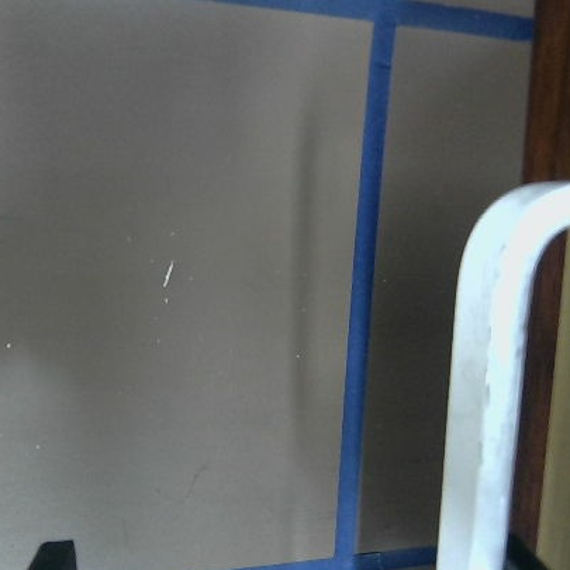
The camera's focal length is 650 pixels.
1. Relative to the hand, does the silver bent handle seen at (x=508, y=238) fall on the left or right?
The silver bent handle seen at (x=508, y=238) is positioned to the gripper's right.
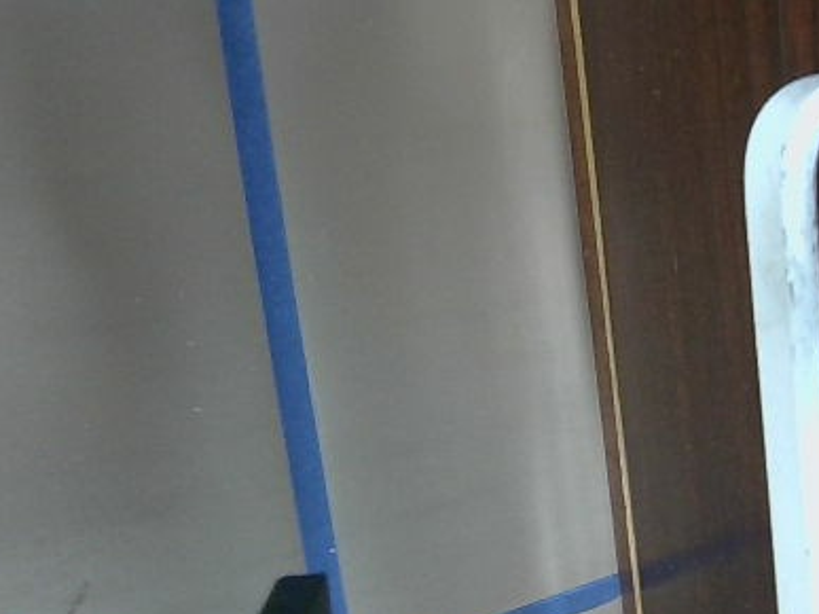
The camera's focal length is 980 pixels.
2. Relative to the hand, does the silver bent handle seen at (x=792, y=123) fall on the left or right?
The silver bent handle seen at (x=792, y=123) is positioned to the gripper's right.
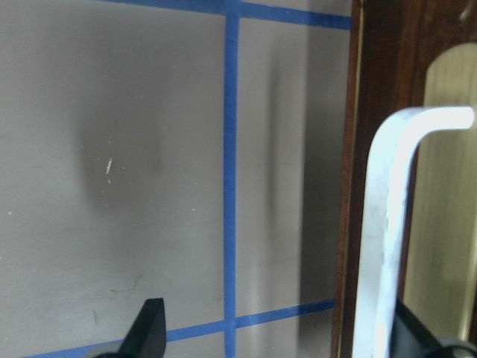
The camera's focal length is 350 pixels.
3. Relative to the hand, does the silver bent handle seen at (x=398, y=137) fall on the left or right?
The silver bent handle seen at (x=398, y=137) is positioned to the gripper's right.
